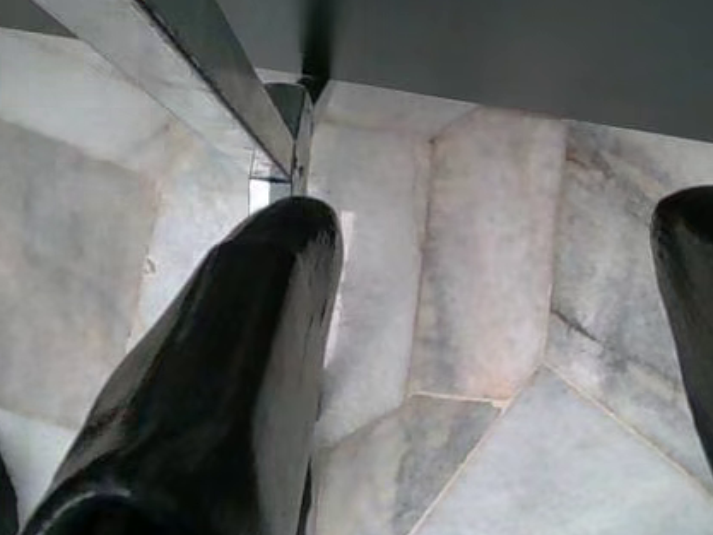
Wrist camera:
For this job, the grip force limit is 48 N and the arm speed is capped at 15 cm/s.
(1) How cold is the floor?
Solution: I can't tell the floor's temperature from a photo.
(2) How far is the surface at (76, 279) away from the marble floor at pixel (517, 486)?
Solution: It comes to 0.468 m.
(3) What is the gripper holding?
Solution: The gripper doesn't appear to be holding anything.
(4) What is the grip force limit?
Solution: 48 N
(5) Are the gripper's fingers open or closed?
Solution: The two black fingers are apart, so the gripper looks open.
